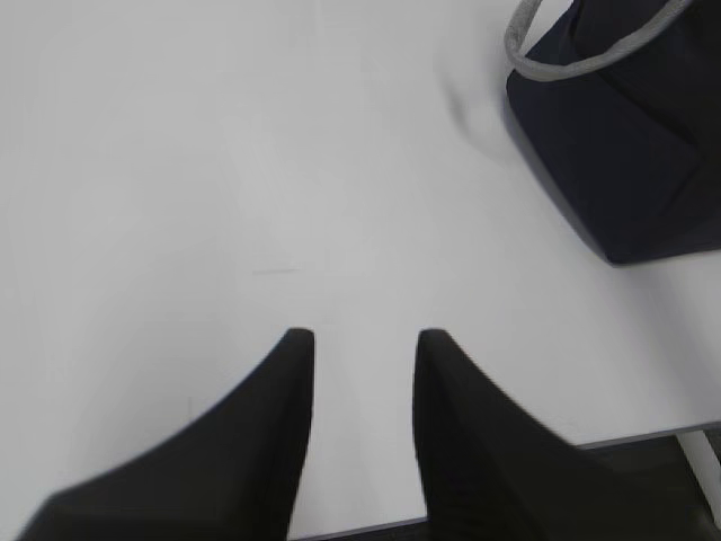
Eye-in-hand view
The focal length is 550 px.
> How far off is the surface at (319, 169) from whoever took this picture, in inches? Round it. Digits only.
20
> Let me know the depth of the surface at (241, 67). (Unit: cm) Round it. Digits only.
58
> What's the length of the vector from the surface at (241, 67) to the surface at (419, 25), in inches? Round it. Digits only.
9
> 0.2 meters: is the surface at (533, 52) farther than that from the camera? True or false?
true
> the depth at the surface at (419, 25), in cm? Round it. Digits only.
65
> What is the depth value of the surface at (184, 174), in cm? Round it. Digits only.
49
